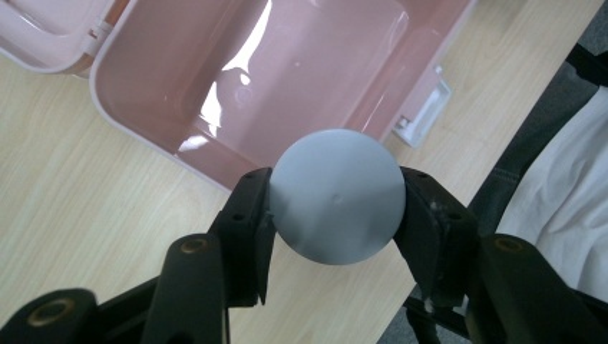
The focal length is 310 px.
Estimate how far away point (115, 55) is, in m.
0.17
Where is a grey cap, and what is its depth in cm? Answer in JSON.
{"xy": [337, 205], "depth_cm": 8.9}
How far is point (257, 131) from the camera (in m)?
0.30
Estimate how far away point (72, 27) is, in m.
0.19
